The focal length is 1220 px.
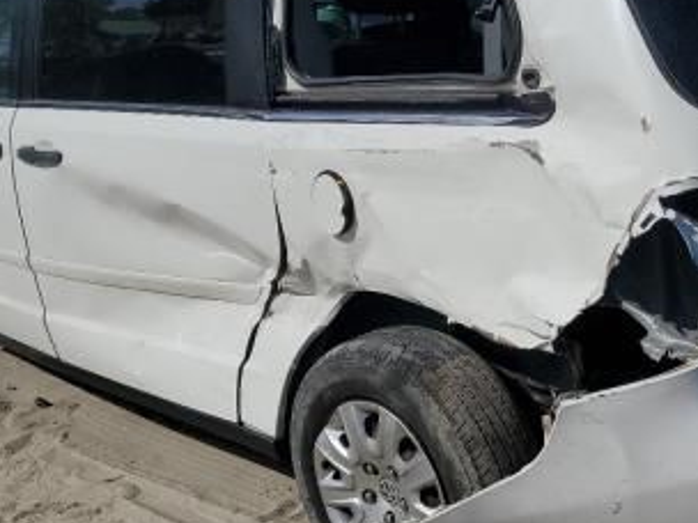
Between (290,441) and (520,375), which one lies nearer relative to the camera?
(520,375)

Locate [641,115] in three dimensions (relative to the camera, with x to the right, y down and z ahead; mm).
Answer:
(585, -292, 2387)

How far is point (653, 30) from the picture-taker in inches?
95.4

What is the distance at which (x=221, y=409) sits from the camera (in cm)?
353

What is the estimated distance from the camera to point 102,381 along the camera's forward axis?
4.27m

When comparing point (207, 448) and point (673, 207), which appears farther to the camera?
point (207, 448)

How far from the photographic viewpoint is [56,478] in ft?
14.0

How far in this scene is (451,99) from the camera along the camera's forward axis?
282cm

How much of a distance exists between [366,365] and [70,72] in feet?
5.55

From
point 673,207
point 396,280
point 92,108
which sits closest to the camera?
point 673,207

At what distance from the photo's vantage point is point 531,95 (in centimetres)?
263

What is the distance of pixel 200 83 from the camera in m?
3.49

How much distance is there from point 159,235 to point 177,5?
672 mm

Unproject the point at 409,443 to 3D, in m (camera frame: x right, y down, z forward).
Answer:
(0.15, 0.44, 2.94)

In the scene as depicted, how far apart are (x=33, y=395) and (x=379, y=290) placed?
248 cm

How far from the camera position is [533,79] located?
2.62 metres

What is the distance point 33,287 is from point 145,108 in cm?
101

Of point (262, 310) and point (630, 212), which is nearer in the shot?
point (630, 212)

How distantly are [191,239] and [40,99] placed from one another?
0.97 m

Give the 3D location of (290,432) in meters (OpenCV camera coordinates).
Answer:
(-0.15, 0.45, 3.29)

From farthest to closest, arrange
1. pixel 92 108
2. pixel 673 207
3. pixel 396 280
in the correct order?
pixel 92 108
pixel 396 280
pixel 673 207

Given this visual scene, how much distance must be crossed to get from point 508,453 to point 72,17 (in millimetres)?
2219

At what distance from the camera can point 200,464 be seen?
13.9ft
